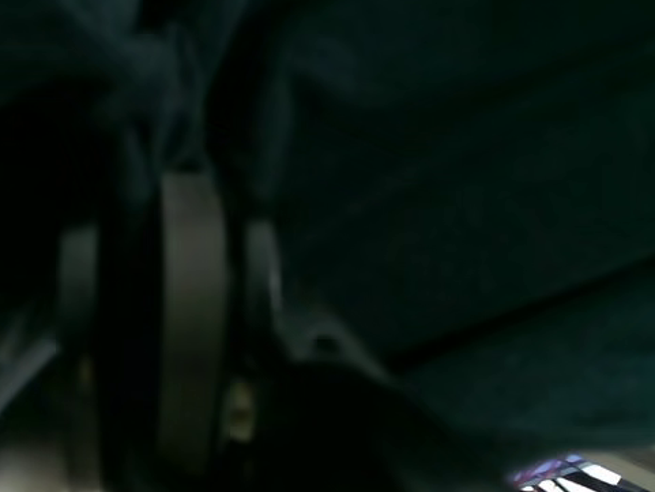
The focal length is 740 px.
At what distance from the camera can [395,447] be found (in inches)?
2.89

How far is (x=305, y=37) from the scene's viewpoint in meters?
0.139

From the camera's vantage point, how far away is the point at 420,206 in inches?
6.06

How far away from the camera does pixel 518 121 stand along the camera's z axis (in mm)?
162

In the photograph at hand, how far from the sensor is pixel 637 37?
0.173m
